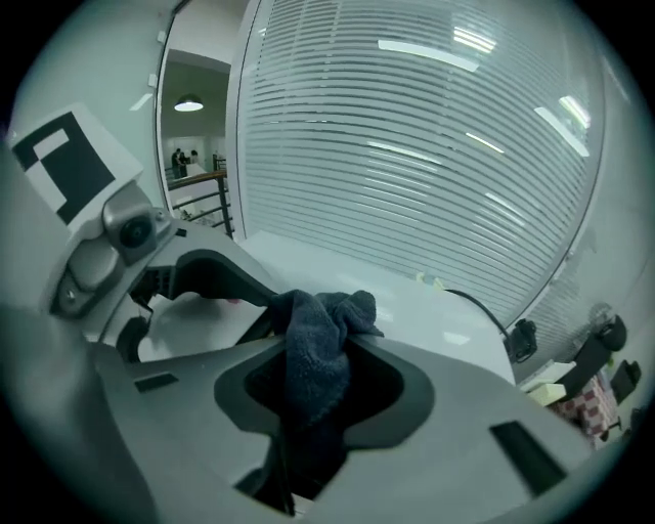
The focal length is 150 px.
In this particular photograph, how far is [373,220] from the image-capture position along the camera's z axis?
38.2 centimetres

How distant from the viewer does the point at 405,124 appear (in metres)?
0.247

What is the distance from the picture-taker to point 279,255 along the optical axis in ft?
0.753

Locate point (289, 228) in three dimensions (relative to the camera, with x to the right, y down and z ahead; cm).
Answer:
(-12.5, -10.0, 48.7)

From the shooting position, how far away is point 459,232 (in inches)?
12.36

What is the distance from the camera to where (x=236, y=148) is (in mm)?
393

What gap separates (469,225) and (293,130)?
50.8cm

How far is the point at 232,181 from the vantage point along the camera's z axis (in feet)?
1.500

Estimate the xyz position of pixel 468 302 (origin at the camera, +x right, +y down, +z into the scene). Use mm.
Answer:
(225, 69, 192)

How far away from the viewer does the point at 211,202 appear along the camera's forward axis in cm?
153.0

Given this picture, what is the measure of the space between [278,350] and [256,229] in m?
0.551

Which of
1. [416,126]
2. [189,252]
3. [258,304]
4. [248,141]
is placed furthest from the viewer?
[248,141]

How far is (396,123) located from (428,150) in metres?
0.091

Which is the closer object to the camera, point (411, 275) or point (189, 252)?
point (189, 252)

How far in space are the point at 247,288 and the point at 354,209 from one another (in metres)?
0.337

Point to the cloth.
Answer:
(312, 347)

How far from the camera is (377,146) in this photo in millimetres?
295

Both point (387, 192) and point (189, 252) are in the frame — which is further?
point (387, 192)
